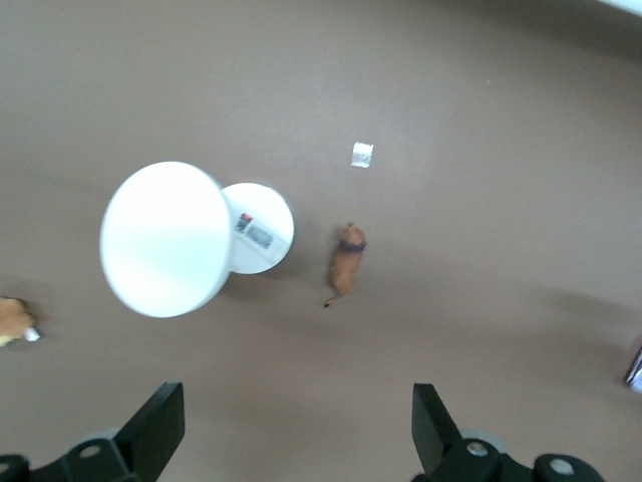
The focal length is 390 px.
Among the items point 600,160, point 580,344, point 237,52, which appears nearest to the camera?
point 237,52

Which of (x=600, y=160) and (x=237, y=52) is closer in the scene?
(x=237, y=52)

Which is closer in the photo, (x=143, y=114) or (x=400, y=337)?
(x=143, y=114)

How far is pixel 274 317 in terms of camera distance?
1.806 ft

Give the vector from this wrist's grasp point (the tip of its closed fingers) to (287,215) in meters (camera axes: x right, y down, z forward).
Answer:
(-0.036, -0.100, 0.330)

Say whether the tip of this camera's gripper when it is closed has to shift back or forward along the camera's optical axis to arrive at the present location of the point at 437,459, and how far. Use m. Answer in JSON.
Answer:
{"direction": "back", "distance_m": 0.050}

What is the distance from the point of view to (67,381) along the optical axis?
0.553 m

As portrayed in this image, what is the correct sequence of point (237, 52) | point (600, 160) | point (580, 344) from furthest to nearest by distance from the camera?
point (580, 344) > point (600, 160) > point (237, 52)

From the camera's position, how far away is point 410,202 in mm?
532

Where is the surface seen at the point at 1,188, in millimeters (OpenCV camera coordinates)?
(-426, -75, 508)

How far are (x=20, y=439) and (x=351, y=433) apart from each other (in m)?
0.485

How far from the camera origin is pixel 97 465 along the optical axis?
0.099m

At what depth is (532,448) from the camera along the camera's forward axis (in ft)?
1.958

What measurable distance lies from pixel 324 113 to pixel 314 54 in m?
0.075

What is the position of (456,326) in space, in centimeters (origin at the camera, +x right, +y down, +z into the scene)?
(19.2, 11.8, 56.2)

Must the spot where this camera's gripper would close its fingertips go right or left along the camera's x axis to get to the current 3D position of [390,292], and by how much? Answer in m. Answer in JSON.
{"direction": "right", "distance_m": 0.104}

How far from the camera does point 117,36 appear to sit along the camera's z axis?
485 millimetres

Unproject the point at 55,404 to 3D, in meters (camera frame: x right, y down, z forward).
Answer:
(-0.389, 0.230, 0.558)

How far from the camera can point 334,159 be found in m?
0.519

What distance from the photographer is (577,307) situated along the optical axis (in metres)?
0.564

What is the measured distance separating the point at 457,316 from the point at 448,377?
9.3 centimetres

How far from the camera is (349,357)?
0.564 metres

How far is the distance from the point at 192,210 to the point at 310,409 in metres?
0.403

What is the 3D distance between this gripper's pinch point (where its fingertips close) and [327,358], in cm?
41.2

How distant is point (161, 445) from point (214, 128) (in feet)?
1.463

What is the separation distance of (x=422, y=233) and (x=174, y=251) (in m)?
0.355

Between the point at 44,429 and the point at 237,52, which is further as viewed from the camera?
the point at 44,429
